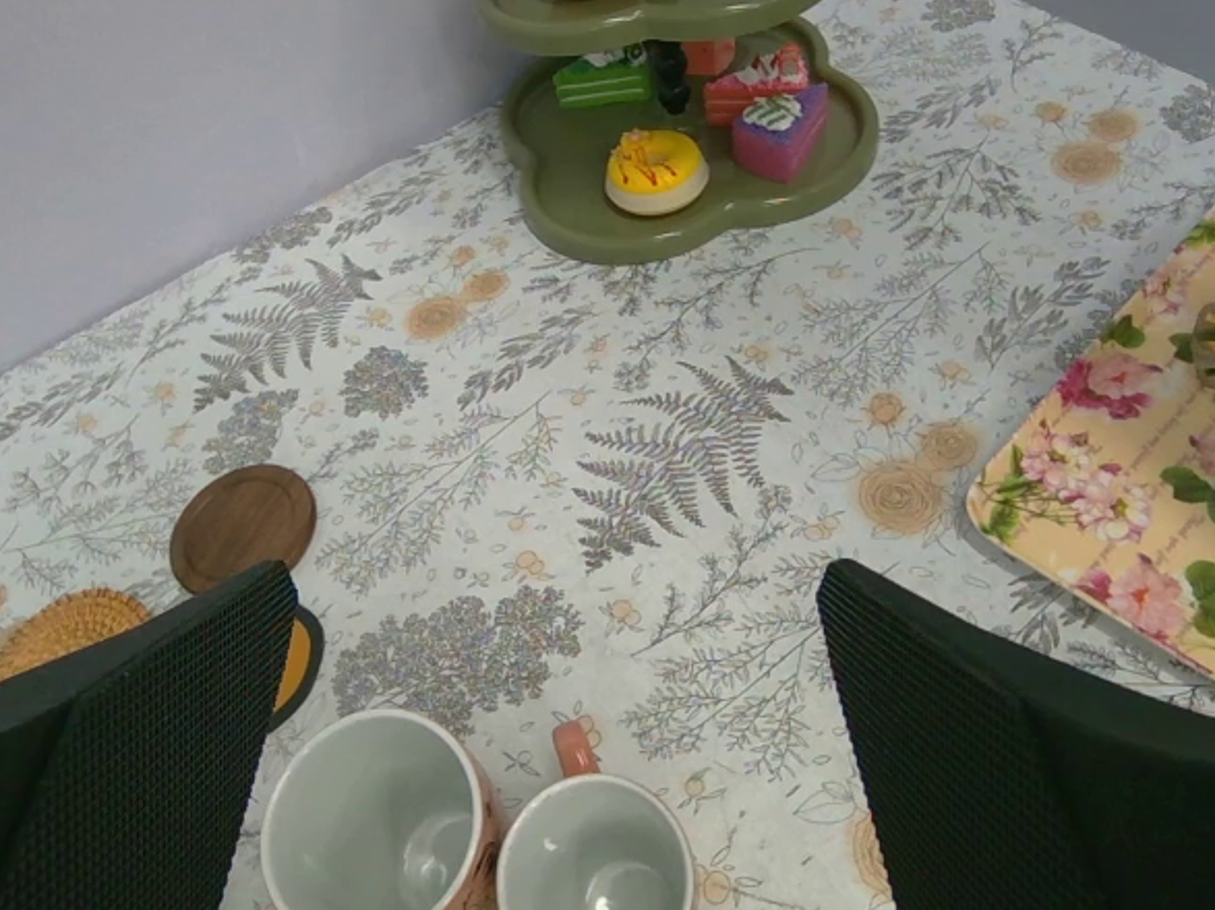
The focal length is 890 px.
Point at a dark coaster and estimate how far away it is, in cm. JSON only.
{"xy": [249, 516], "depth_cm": 52.2}
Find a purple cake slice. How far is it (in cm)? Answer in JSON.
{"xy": [779, 127], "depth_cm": 57.3}
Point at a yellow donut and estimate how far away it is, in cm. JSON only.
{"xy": [657, 170], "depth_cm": 58.2}
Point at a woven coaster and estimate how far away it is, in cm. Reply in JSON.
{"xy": [83, 615], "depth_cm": 50.6}
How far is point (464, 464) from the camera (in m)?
0.519
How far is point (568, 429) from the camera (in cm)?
51.9
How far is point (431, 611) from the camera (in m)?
0.469
